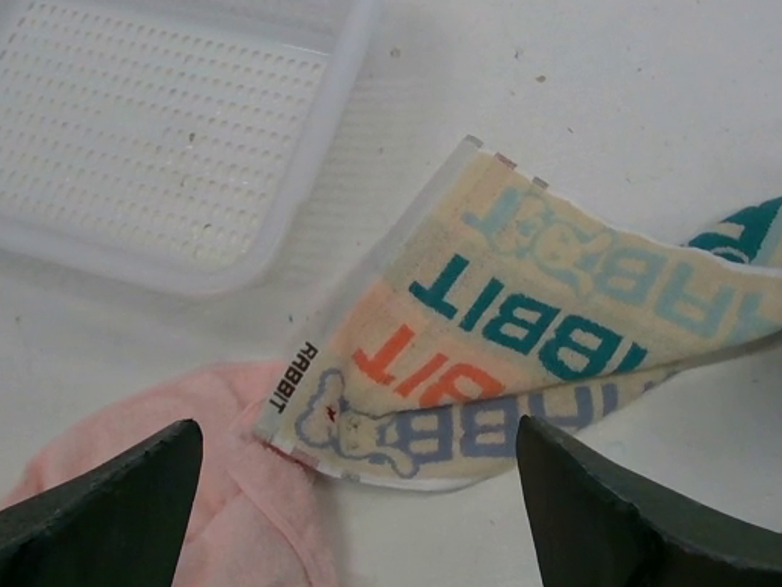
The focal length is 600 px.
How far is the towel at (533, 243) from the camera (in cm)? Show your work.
Actual size ~ 19.1 cm
Edges: (489, 152), (615, 409)
Size in the image = sqrt((615 - 489)**2 + (409 - 152)**2) = 286 px
Distance from the camera = focal length * actual size / size in the image = 600 * 19.1 / 286 = 40.1 cm
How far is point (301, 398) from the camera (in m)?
0.35
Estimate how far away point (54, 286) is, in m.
0.40
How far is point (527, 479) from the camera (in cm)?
14.0
